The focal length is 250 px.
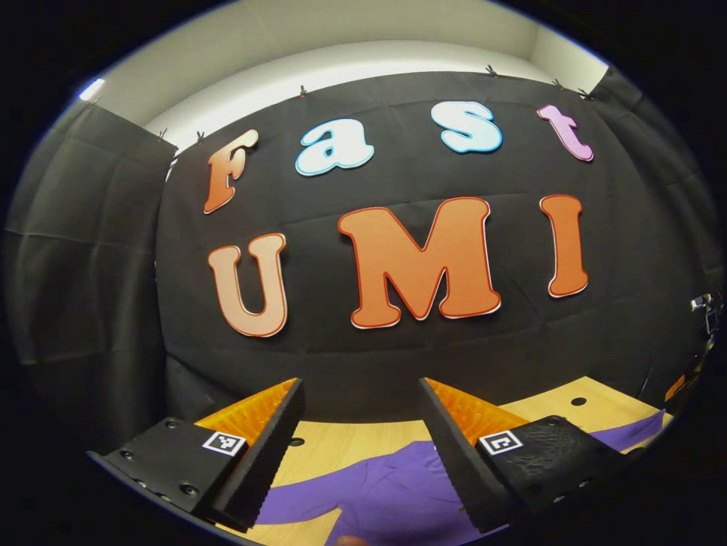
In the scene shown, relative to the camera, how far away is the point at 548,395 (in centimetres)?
53.0

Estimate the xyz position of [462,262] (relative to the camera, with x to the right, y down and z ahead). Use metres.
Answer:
(0.240, -0.029, 0.554)

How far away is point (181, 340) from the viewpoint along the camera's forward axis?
2.373 ft

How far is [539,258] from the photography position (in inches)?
20.08

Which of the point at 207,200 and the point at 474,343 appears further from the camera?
the point at 207,200

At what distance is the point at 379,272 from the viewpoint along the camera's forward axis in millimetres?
589

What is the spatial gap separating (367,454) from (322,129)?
3.730ft

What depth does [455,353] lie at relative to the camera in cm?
58.0

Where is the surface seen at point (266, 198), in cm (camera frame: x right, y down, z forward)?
(-30.6, -27.1, 69.5)

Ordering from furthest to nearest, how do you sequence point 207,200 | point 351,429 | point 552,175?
point 207,200 > point 351,429 > point 552,175

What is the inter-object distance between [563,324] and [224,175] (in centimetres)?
128.3

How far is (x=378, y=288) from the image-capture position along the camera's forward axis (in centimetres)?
59.2

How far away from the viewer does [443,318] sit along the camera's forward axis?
574 millimetres

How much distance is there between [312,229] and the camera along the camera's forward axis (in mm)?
635

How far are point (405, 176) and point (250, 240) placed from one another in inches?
19.85

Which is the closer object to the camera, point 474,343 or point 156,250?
point 474,343

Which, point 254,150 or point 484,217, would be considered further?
point 254,150

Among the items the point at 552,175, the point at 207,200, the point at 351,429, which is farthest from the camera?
the point at 207,200

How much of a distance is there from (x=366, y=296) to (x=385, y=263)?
0.342 feet

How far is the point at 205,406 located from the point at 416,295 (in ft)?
3.135

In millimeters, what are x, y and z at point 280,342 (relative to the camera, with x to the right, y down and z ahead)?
(-248, 235, 668)

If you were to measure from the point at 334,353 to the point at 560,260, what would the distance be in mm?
702

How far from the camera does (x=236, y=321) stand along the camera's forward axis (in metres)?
0.699
